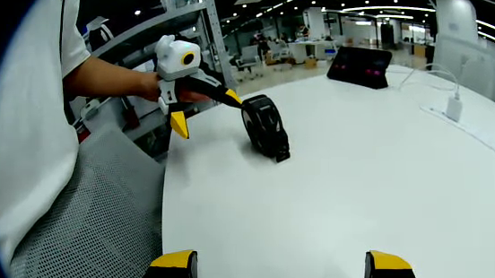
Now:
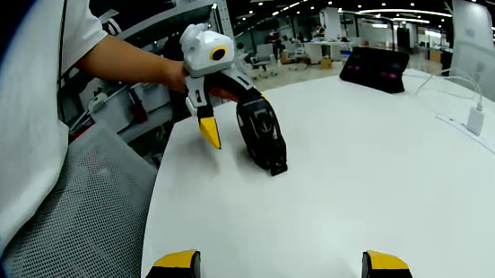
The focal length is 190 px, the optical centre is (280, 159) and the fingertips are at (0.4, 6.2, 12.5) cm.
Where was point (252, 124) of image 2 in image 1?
[259, 118]
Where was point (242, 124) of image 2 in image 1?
[248, 119]
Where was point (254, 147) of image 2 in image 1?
[260, 139]
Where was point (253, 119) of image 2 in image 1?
[259, 114]
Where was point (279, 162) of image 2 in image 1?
[283, 150]
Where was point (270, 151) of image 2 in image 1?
[274, 141]
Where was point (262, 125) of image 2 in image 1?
[268, 119]
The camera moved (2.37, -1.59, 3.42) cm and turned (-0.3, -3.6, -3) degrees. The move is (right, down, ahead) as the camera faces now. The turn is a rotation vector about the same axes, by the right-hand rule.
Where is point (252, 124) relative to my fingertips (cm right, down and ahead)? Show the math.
Same point in image 1: (259, 118)
Lens distortion: small
Without the rotation = (259, 118) rotated by (0.3, 3.6, 3) degrees = (273, 116)
Disparity in x = 273 − 252 = 21 px
Pixels from centre = 273 − 280 = -7 px
Depth = (focal length × move right − pixels from centre × move ahead) ÷ disparity = (190 × 2.37 − (-7) × 3.42) ÷ 21 = (450.3 − (-23.94)) ÷ 21 = 474.24 ÷ 21 = 22.6 cm
Right of the camera ≈ -3.4 cm
Down from the camera ≈ -4.3 cm
From the fingertips = (right, down, depth) − fingertips = (-3.4, -4.3, 22.6) − (0.4, 6.2, 12.5) = (-3.8, -10.5, 10.1) cm
Would closing now pinch that exact spot? no
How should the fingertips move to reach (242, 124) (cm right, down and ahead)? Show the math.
Same point in image 1: (248, 119)
Lens distortion: small
Without the rotation = (248, 119) rotated by (0.3, 3.6, 3) degrees = (262, 117)
Disparity in x = 262 − 242 = 20 px
Pixels from centre = 262 − 280 = -18 px
Depth = (focal length × move right − pixels from centre × move ahead) ÷ disparity = (190 × 2.37 − (-18) × 3.42) ÷ 20 = (450.3 − (-61.56)) ÷ 20 = 511.86 ÷ 20 = 25.6 cm
Right of the camera ≈ -5.3 cm
Down from the camera ≈ -4.8 cm
From the fingertips = (right, down, depth) − fingertips = (-5.3, -4.8, 25.6) − (0.4, 6.2, 12.5) = (-5.7, -11.0, 13.1) cm
Would closing now pinch that exact spot? no
